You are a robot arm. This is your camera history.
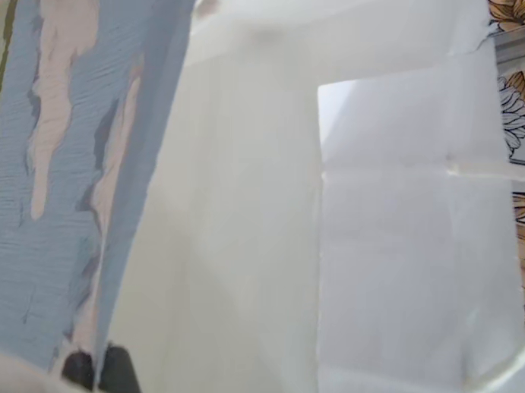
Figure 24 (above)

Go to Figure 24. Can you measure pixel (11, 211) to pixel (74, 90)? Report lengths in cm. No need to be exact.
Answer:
~4 cm
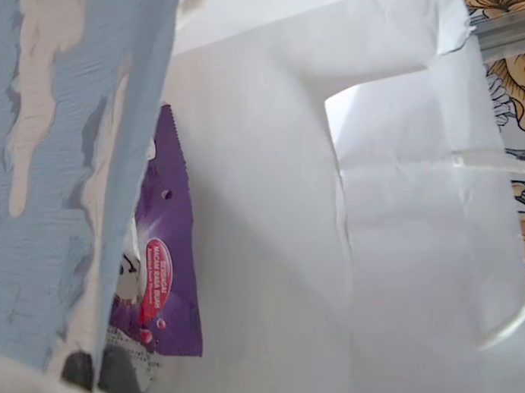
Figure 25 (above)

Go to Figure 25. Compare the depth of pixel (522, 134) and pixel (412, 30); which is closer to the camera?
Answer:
pixel (412, 30)
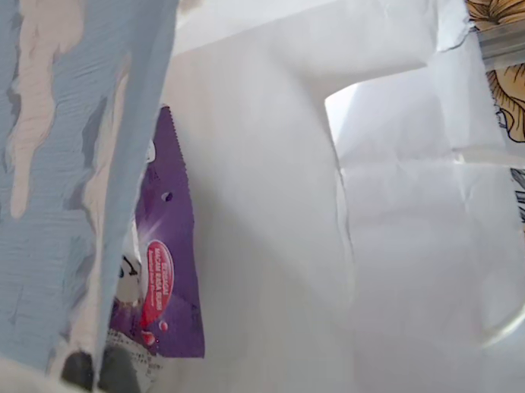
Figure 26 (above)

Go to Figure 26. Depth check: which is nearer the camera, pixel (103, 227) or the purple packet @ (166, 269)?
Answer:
pixel (103, 227)
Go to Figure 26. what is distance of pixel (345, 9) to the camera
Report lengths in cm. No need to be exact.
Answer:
~21 cm
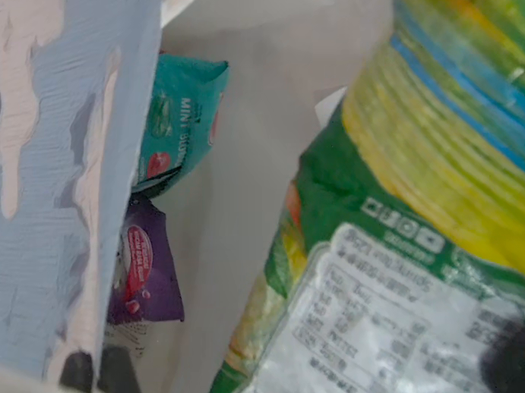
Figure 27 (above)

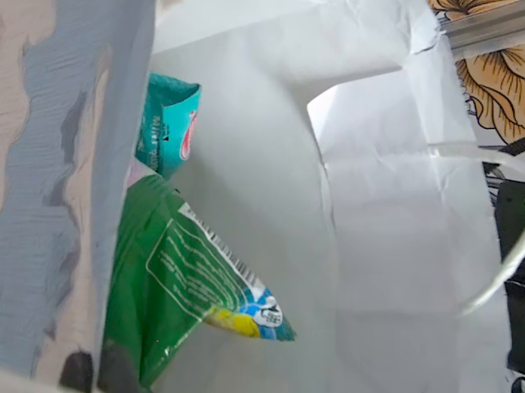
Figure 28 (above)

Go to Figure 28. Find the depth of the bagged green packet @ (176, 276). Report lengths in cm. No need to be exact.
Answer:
~16 cm
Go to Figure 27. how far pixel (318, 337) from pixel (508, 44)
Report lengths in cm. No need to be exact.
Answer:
~7 cm
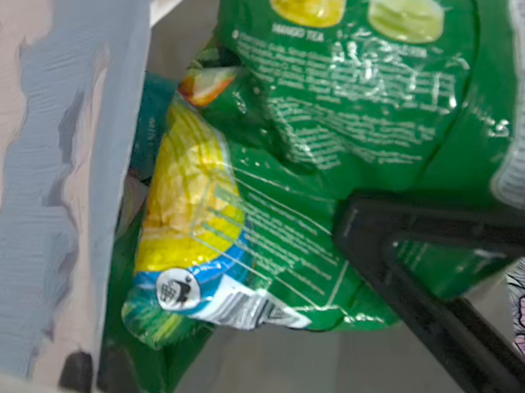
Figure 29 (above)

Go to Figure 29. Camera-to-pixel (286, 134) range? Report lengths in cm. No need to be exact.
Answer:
~14 cm
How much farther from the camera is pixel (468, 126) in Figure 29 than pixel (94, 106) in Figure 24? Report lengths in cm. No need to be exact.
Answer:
3 cm
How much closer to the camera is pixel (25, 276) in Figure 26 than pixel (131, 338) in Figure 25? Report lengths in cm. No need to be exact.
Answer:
11 cm
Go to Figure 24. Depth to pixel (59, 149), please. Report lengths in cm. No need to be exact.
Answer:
~12 cm
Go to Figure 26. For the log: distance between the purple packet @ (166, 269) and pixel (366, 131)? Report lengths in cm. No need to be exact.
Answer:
~10 cm
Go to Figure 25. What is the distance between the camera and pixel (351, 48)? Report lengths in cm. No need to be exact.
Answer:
~22 cm
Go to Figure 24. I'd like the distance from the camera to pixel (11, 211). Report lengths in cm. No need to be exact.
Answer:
~14 cm
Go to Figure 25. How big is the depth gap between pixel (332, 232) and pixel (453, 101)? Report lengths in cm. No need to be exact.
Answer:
~4 cm
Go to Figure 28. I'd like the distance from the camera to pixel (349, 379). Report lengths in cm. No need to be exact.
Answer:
~24 cm
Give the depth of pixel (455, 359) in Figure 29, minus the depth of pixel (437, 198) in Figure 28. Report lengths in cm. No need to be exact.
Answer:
-10 cm
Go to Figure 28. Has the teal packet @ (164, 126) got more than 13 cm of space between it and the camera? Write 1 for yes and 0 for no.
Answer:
1
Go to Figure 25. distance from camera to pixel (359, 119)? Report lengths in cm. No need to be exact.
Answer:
~24 cm
